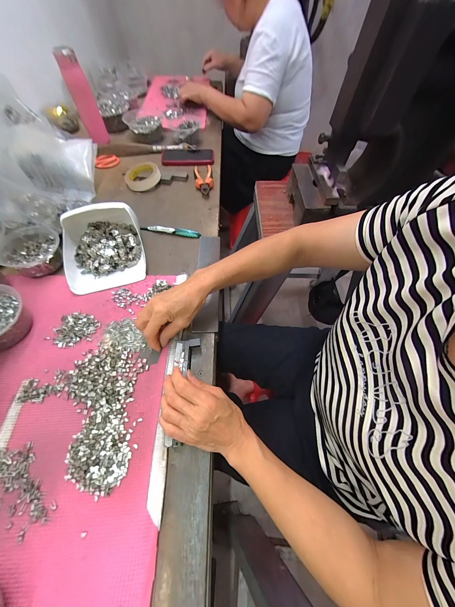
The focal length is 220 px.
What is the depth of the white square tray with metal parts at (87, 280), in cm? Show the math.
Edges: (103, 202), (103, 290)
True size ≈ 18.2 cm
Size in the image = 290 - 202 = 88 px
Distance from the camera = focal length · true size / size in the image = 220 · 18.2 / 88 = 45.5 cm
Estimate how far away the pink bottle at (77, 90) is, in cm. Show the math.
Edges: (60, 46), (104, 145)
True size ≈ 33.6 cm
Size in the image = √((104 - 60)² + (145 - 46)²) = 108 px
Distance from the camera = focal length · true size / size in the image = 220 · 33.6 / 108 = 68.4 cm
